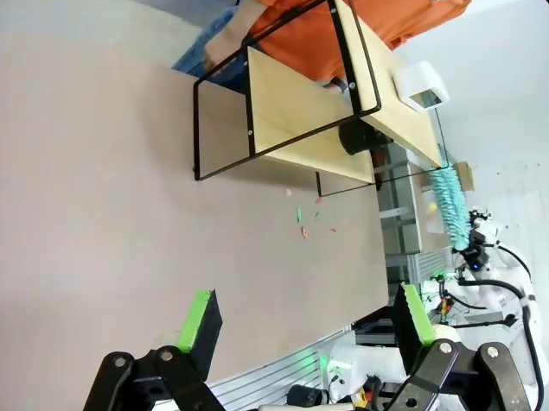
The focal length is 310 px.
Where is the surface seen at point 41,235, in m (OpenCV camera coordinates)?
(-0.322, 0.040, 0.347)

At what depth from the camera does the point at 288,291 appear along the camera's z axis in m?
0.70

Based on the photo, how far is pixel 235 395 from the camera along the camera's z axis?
690 millimetres

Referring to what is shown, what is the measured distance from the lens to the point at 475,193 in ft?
10.04

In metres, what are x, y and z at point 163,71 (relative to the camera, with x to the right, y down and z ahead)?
(-0.214, -0.261, 0.544)

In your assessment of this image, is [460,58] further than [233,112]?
Yes

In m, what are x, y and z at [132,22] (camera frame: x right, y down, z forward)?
(-0.674, -0.875, 1.207)

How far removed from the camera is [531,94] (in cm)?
251.2

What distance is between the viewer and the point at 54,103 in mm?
381

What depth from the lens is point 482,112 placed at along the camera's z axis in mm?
3011

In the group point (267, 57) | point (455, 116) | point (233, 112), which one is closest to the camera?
point (267, 57)

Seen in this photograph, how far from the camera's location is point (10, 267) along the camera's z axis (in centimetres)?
30.5

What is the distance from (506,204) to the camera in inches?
110.35

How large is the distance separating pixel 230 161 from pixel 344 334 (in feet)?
2.58

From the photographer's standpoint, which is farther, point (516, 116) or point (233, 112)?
point (516, 116)

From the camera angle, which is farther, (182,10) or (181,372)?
(182,10)

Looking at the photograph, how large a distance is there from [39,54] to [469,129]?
12.760 feet

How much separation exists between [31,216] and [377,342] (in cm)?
222.1

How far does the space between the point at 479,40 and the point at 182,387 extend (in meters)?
2.97

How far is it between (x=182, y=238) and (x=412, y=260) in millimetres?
1708

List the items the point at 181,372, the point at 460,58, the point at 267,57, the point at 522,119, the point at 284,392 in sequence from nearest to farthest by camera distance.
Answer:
the point at 181,372 → the point at 267,57 → the point at 284,392 → the point at 460,58 → the point at 522,119

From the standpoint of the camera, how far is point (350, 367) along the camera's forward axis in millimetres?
918

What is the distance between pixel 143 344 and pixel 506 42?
314.4 cm
